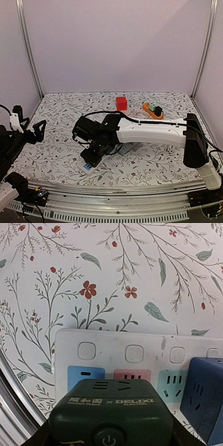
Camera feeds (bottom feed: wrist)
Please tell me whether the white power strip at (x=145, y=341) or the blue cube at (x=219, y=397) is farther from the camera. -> The white power strip.
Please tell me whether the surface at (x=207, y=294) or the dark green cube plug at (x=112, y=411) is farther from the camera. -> The surface at (x=207, y=294).
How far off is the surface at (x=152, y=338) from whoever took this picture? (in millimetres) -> 138 millimetres.
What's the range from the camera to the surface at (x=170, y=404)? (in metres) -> 0.140 metres.
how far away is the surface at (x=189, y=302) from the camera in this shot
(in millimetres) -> 168 millimetres.
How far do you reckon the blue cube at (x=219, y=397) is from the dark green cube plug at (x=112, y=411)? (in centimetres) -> 7.8 centimetres.
